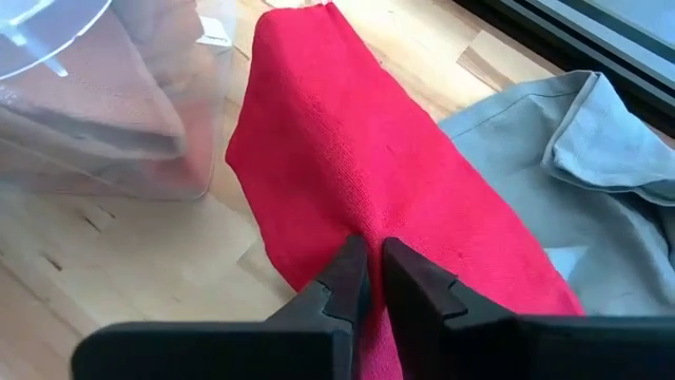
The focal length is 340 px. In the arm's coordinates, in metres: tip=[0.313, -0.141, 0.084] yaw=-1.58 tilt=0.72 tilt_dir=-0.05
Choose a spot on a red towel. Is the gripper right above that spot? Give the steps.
Red towel: pixel (348, 170)
Going straight down, the gripper lands at: (353, 282)
Gap right in the picture ≈ -0.008 m
Gap up in the picture ≈ 0.026 m
Picture right, in the arm's axes = (cos(yaw), sin(yaw)) = (cos(-1.58), sin(-1.58)) = (-0.009, -1.000)
Picture up, in the arm's axes = (-sin(yaw), cos(yaw)) = (1.000, -0.009)
Move = gap right × picture right + gap up × picture up = -0.008 × (-0.009, -1.000) + 0.026 × (1.000, -0.009) = (0.026, 0.008) m
Goal = tip + move = (0.313, -0.141) + (0.026, 0.008) = (0.339, -0.133) m
Distance to move = √(0.026² + 0.008²) = 0.027 m
Lined up (within 0.02 m)? 0.027 ≥ 0.02, so no
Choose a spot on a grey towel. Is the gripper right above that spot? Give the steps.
Grey towel: pixel (559, 158)
Going straight down, the gripper lands at: (353, 282)
Gap right in the picture ≈ 0.125 m
Gap up in the picture ≈ 0.072 m
Picture right, in the arm's axes = (cos(yaw), sin(yaw)) = (cos(-1.58), sin(-1.58)) = (-0.009, -1.000)
Picture up, in the arm's axes = (-sin(yaw), cos(yaw)) = (1.000, -0.009)
Move = gap right × picture right + gap up × picture up = 0.125 × (-0.009, -1.000) + 0.072 × (1.000, -0.009) = (0.071, -0.126) m
Goal = tip + move = (0.313, -0.141) + (0.071, -0.126) = (0.384, -0.267) m
Distance to move = √(0.071² + (-0.126)²) = 0.145 m
Lined up (within 0.02 m)? 0.145 ≥ 0.02, so no
